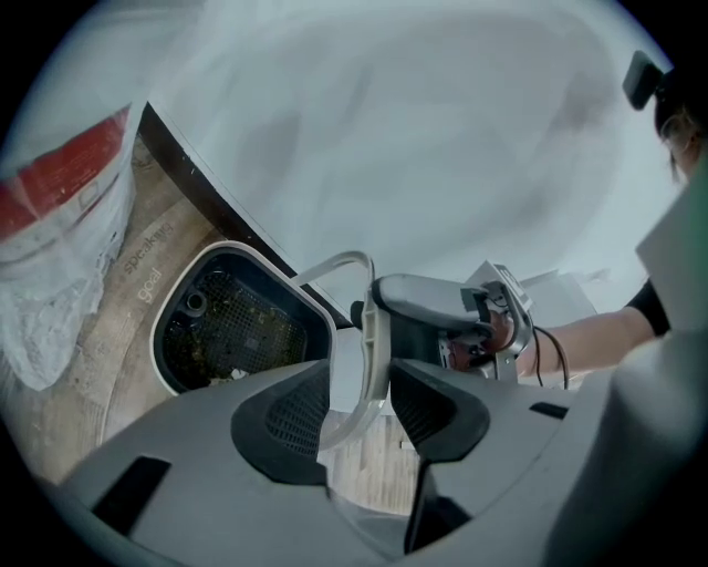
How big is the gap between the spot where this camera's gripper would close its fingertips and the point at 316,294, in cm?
40.4

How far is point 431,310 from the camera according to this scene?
0.353ft

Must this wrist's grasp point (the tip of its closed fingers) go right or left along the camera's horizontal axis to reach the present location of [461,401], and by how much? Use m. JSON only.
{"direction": "right", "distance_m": 0.031}

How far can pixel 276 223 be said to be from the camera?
32.4 centimetres

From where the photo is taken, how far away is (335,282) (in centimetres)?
46.1

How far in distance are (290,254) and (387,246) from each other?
0.232m

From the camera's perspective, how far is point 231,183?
25.4 cm

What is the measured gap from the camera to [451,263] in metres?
0.352

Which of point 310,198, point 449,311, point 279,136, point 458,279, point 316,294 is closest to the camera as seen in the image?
point 449,311

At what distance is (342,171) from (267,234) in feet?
0.719

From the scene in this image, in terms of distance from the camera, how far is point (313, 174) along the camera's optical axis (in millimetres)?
246

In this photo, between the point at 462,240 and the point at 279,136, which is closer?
the point at 279,136

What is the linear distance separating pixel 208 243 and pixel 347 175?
0.340m

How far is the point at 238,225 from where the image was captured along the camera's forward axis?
0.319m

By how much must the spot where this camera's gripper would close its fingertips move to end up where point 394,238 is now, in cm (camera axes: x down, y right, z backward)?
(-14.1, 7.1, -21.7)

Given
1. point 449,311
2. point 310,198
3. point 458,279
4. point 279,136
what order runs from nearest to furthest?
point 449,311, point 279,136, point 310,198, point 458,279

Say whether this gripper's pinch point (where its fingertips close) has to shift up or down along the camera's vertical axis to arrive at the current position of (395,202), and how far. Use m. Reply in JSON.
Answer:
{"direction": "up", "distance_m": 0.192}

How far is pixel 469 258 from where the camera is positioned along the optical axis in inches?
13.20

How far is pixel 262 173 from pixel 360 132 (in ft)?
0.589

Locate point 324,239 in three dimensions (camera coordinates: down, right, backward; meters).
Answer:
(-0.090, -0.065, -0.349)

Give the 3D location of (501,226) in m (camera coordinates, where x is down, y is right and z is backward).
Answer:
(-0.112, 0.296, -0.265)

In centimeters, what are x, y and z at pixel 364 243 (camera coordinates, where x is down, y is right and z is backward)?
(-8.1, 1.9, -34.3)

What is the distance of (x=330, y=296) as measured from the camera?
51.6 cm

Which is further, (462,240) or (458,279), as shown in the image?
(458,279)

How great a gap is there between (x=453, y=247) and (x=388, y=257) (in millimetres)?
141

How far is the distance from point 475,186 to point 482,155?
5.4cm

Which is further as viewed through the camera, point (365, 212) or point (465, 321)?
point (365, 212)
